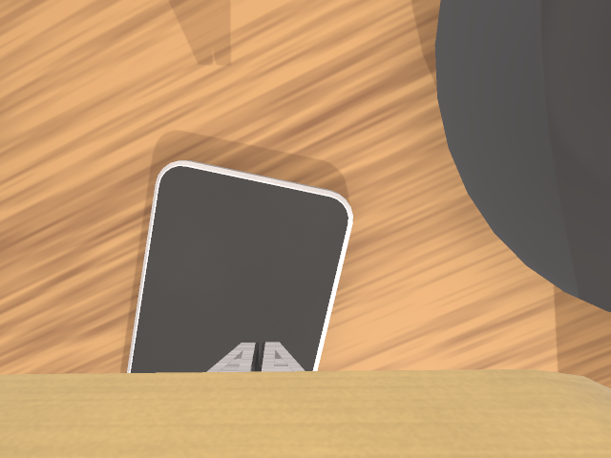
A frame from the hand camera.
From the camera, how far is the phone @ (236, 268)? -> 18.0 centimetres.
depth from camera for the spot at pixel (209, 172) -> 17.3 centimetres.
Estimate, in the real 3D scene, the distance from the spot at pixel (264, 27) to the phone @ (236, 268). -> 9.2 centimetres.
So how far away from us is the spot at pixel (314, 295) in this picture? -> 18.2 centimetres.
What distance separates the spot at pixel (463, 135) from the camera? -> 16.0 centimetres.
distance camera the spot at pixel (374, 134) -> 17.9 centimetres.
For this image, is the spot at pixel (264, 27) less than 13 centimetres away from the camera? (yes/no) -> No.
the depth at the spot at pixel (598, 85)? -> 17.2 centimetres.
